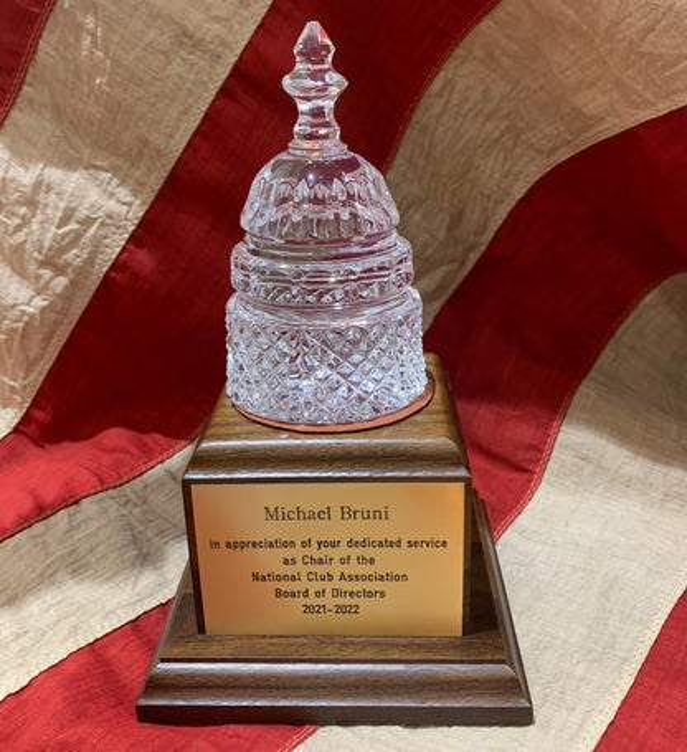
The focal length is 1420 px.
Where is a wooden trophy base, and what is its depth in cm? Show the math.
Position in the image: (350, 658)
Edge pixels: (139, 698), (502, 592)
Size in the image = sqrt((502 - 139)^2 + (698 - 592)^2) = 378 px
Actual size ≈ 14.4 cm
Distance from the camera = focal length * actual size / size in the image = 1420 * 14.4 / 378 = 54.1 cm
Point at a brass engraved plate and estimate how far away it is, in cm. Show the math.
Position in the image: (331, 557)
Edge pixels: (195, 554), (463, 561)
Size in the image = sqrt((463 - 195)^2 + (561 - 554)^2) = 268 px
Actual size ≈ 10.1 cm
Distance from the camera = focal length * actual size / size in the image = 1420 * 10.1 / 268 = 53.5 cm
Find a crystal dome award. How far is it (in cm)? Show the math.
Position in the image: (331, 478)
Edge pixels: (311, 22), (345, 721)
Size in the image = sqrt((345 - 311)^2 + (721 - 22)^2) = 700 px
Actual size ≈ 26.4 cm
Distance from the camera = focal length * actual size / size in the image = 1420 * 26.4 / 700 = 53.6 cm
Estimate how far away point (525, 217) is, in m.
0.697
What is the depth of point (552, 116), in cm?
67.0
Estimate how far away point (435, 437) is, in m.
0.528
